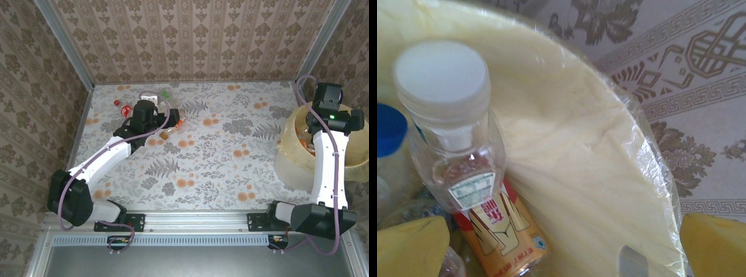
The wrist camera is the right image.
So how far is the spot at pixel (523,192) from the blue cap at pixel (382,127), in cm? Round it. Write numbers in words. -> sixteen centimetres
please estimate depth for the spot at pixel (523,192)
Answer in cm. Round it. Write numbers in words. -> twenty-six centimetres
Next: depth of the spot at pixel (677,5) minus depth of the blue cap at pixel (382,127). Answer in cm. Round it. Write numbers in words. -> two centimetres
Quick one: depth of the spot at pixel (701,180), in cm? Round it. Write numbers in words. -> nineteen centimetres
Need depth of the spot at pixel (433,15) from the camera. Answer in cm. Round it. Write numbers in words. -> nine centimetres
